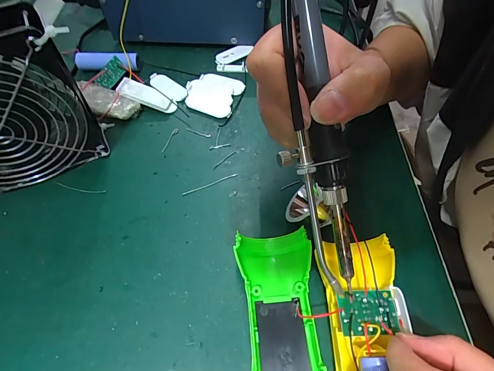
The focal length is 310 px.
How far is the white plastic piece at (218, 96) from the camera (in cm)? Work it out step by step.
Edge pixels: (186, 85), (233, 100)
Physical size ≈ 5.2 cm
Size in the image = sqrt((233 - 186)^2 + (100 - 85)^2) = 49 px
Distance = focal length * physical size / size in the image = 310 * 5.2 / 49 = 32.9 cm
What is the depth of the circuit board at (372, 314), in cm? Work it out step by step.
Edge pixels: (339, 312), (397, 312)
Physical size ≈ 3.5 cm
Size in the image = 397 - 339 = 58 px
Distance = focal length * physical size / size in the image = 310 * 3.5 / 58 = 18.7 cm
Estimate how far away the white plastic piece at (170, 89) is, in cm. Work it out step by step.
Edge pixels: (150, 75), (185, 98)
Physical size ≈ 4.4 cm
Size in the image = sqrt((185 - 150)^2 + (98 - 75)^2) = 42 px
Distance = focal length * physical size / size in the image = 310 * 4.4 / 42 = 32.5 cm
